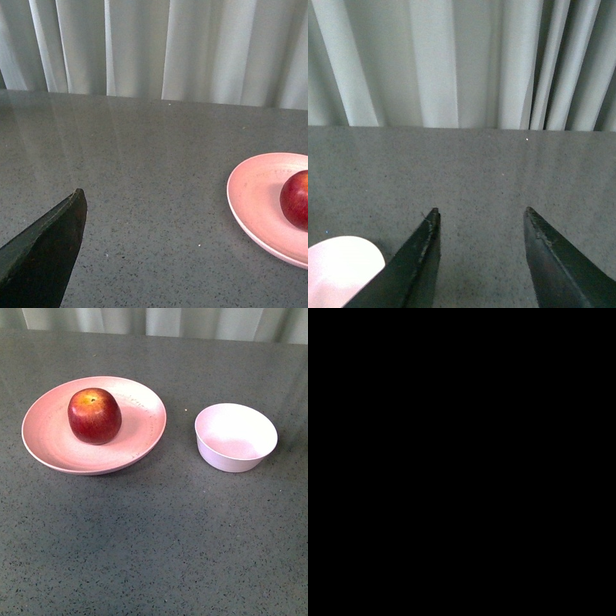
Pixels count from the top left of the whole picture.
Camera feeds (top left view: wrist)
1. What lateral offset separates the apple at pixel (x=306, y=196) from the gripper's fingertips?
It's 0.162 meters to the right.
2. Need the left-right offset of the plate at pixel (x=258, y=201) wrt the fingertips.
About 0.122 meters to the right.
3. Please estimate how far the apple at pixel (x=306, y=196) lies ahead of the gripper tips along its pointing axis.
I'd say 0.197 meters.
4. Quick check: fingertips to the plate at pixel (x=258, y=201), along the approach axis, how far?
Still 0.249 meters.
